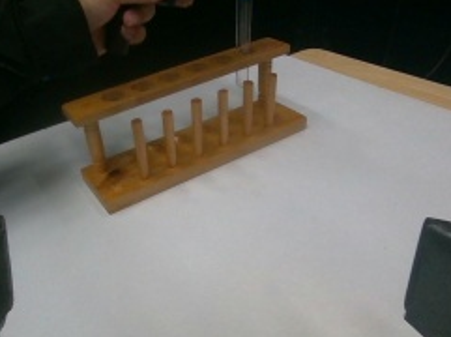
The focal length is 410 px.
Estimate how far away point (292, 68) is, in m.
0.583
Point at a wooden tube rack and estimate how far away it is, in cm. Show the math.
Location: (130, 176)
Endpoints: (92, 156), (274, 96)
Size in the image = √((274 − 92)² + (156 − 96)²) = 192 px
Physical size ≈ 19.5 cm
Depth = focal length × physical size ÷ size in the image = 410 × 19.5 ÷ 192 = 41.6 cm
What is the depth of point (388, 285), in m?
0.278
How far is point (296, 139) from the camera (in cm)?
43.5
